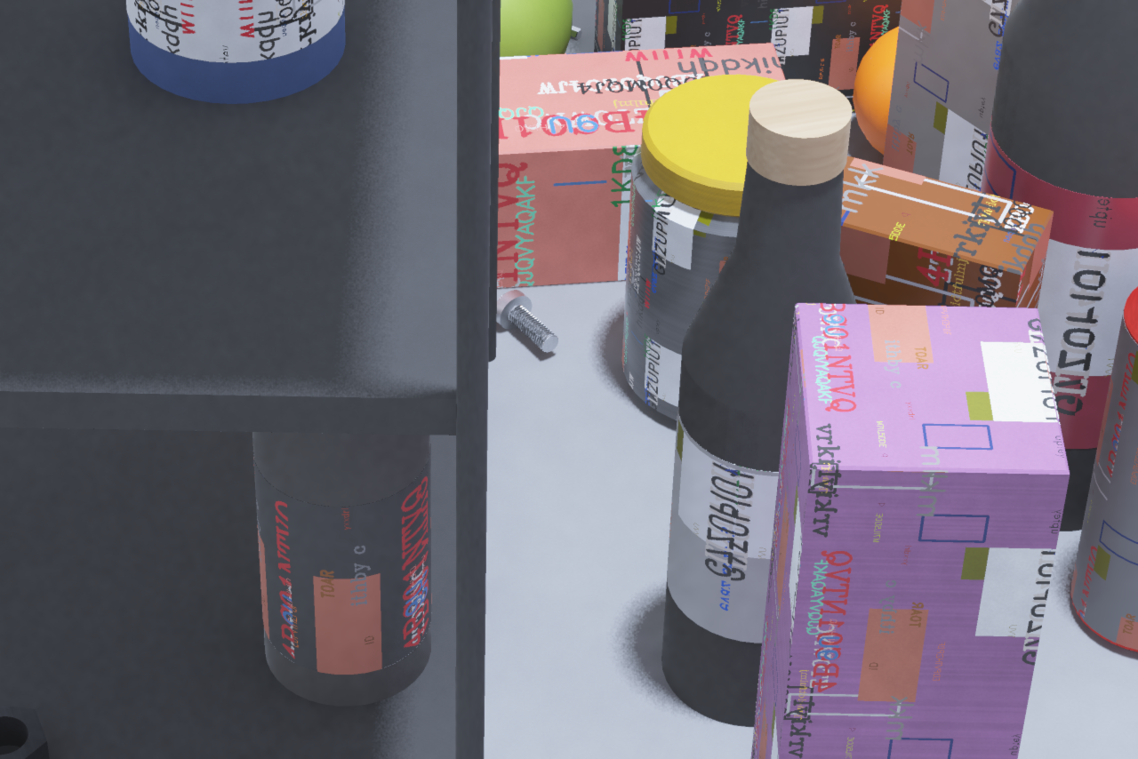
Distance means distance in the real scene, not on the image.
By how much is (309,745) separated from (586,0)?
1.571 ft

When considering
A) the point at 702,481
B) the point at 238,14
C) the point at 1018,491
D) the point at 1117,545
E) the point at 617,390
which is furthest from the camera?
the point at 617,390

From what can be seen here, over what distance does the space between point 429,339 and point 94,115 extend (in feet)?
0.480

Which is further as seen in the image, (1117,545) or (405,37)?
(1117,545)

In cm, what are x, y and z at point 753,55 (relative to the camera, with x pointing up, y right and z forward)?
(13.0, 7.4, 116.9)

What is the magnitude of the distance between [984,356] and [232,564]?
1.068 feet

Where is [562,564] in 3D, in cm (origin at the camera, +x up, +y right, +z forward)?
(-6.6, -0.2, 103.7)

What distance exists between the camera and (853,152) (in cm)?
123.4

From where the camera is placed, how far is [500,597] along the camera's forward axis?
1023 millimetres

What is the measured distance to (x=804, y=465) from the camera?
77.5cm

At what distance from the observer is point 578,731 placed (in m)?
0.975

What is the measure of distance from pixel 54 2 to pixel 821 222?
0.836ft

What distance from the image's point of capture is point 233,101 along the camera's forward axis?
88.1 cm

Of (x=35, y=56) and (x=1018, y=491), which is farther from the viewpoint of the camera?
(x=35, y=56)

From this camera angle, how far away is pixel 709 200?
1.024 metres

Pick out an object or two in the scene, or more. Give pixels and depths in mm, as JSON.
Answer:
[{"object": "bottle", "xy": [749, 395], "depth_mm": 890}]

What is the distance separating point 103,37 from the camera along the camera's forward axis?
90.7cm

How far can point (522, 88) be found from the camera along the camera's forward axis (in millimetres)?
1147
